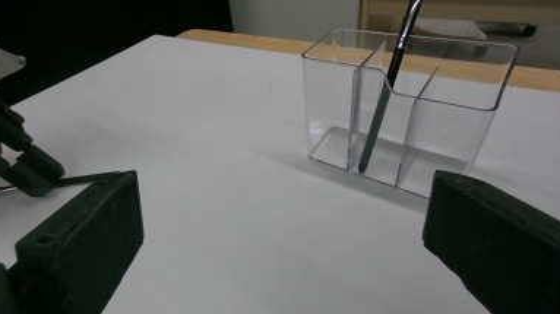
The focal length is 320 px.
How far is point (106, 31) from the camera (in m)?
1.306
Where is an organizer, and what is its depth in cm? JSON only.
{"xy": [446, 91], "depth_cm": 24.2}
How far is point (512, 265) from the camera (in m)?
0.069
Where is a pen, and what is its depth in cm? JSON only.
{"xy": [396, 53], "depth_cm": 23.5}
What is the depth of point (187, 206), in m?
0.277
